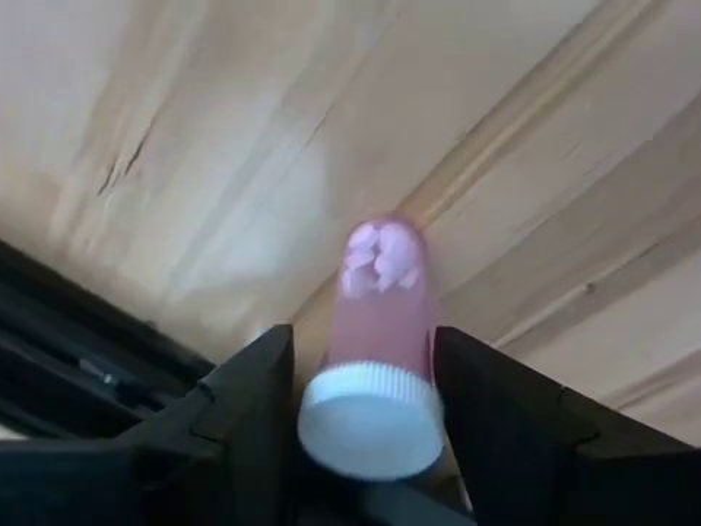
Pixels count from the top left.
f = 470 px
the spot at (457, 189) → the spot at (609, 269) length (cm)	4.7
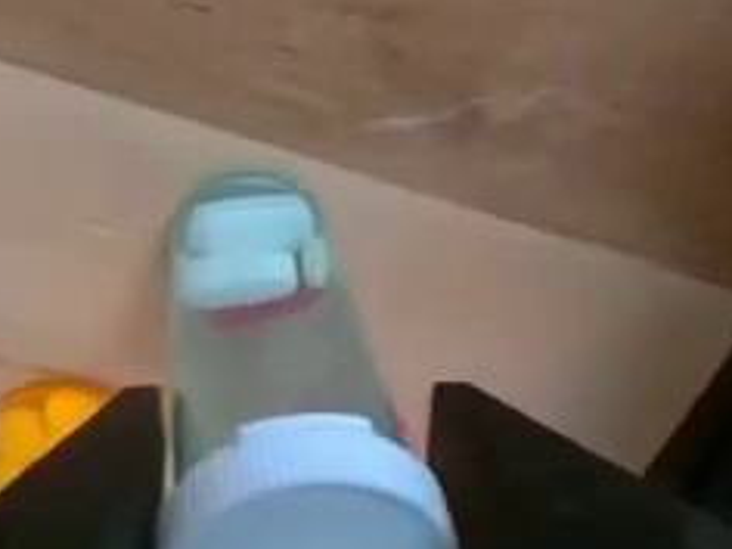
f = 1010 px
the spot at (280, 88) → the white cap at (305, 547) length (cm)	6.7
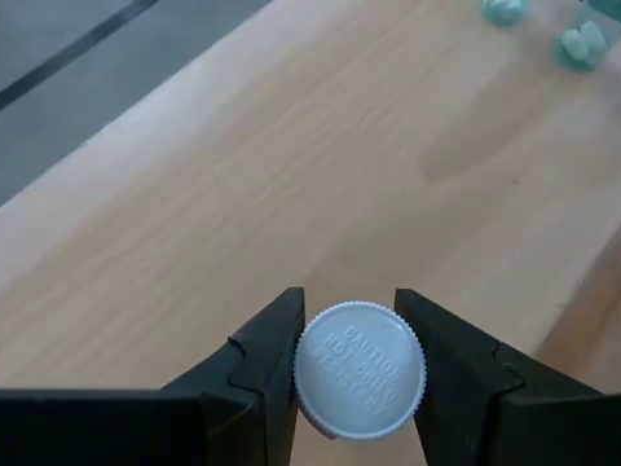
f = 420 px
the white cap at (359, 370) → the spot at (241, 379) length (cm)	2.8
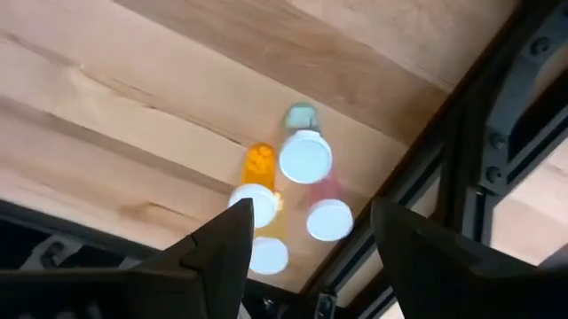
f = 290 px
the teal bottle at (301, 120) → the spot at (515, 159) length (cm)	15.2
